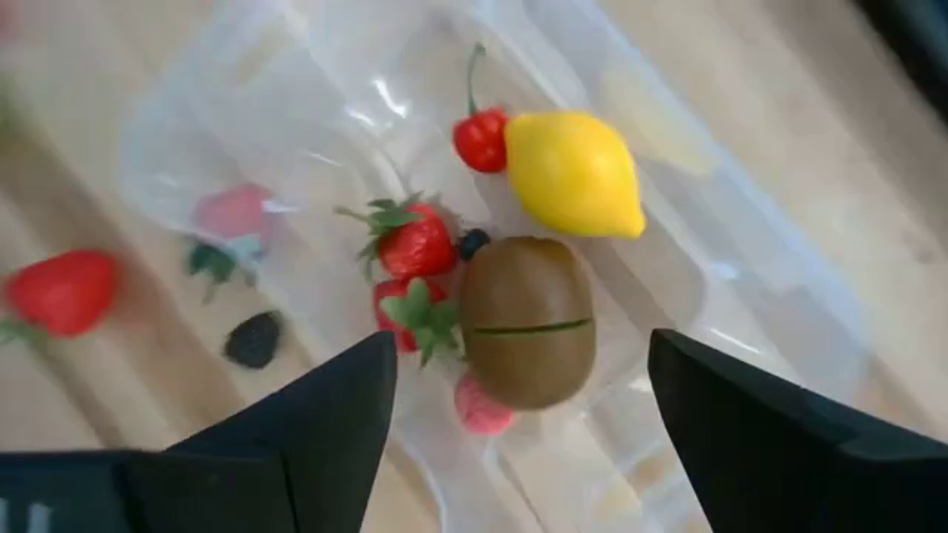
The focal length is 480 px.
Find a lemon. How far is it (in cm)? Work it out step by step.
Pixel: (575, 175)
Edges: (508, 175), (637, 175)
Size in pixels = 637 - 508 = 129 px
True size ≈ 4.7 cm
Distance from the camera = focal length · true size / size in pixels = 480 · 4.7 / 129 = 17.5 cm
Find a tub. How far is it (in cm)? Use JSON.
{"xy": [711, 282], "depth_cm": 20.5}
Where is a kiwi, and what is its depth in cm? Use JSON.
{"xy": [528, 341], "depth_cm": 16.5}
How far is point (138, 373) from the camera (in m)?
0.248
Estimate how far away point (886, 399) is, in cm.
20.0
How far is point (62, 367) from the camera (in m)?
0.253
